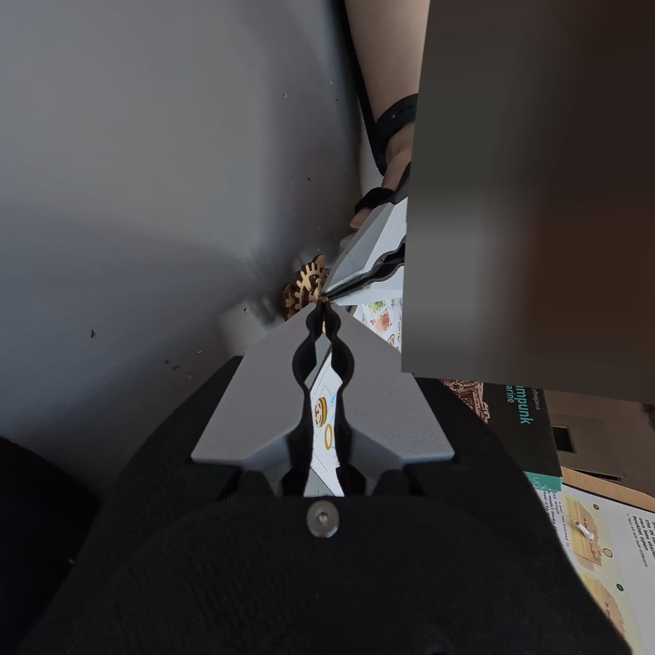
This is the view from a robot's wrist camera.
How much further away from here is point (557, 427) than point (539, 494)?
147.6 inches.
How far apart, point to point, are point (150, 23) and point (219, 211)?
2.7 inches.
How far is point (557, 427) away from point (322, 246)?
215.2 inches.
